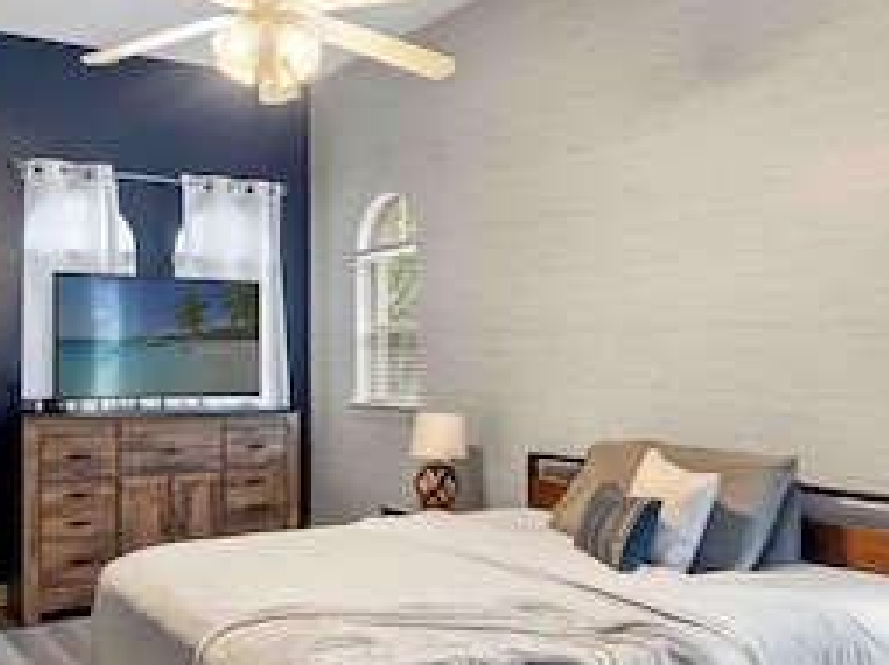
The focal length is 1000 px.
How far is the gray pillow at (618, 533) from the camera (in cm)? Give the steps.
Edge pixels: (580, 515), (655, 540)
True span ≈ 26.1 cm
Span in the image = √((655 − 580)² + (540 − 515)²) = 79 px
Depth = focal length × true span / span in the image = 1000 × 26.1 / 79 = 330.4 cm
